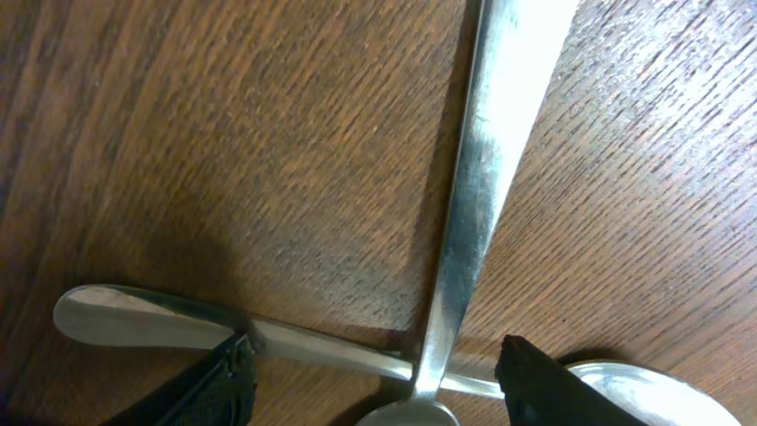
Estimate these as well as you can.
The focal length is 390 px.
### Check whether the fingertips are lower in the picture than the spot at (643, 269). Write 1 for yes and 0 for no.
1

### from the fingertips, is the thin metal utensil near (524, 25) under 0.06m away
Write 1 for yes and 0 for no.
0

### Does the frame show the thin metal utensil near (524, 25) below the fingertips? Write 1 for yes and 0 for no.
0

